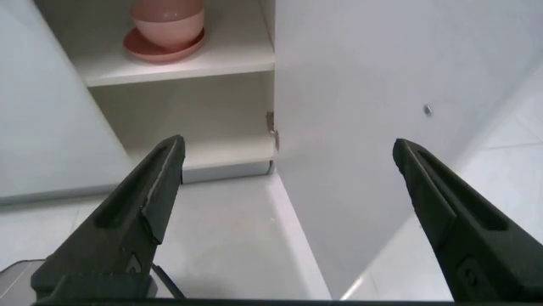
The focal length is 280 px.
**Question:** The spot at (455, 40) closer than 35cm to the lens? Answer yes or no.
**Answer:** yes

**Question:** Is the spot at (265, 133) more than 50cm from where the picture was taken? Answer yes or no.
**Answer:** yes

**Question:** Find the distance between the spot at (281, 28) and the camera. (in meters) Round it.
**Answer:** Roughly 0.47m.

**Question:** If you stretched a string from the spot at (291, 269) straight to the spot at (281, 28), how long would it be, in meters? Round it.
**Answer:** It's about 0.54m.

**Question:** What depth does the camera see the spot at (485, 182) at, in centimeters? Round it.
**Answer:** It's 87cm away.

